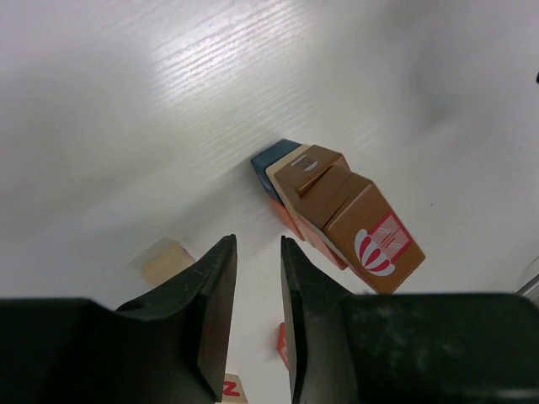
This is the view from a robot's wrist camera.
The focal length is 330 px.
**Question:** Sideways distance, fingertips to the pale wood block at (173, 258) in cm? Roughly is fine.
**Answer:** left 6

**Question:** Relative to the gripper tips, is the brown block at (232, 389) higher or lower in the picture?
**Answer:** lower

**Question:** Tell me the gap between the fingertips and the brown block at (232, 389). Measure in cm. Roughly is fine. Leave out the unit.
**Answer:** 17

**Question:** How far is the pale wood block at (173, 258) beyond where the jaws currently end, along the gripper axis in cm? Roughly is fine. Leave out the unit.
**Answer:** 3

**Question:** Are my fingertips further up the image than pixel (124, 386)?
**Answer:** yes

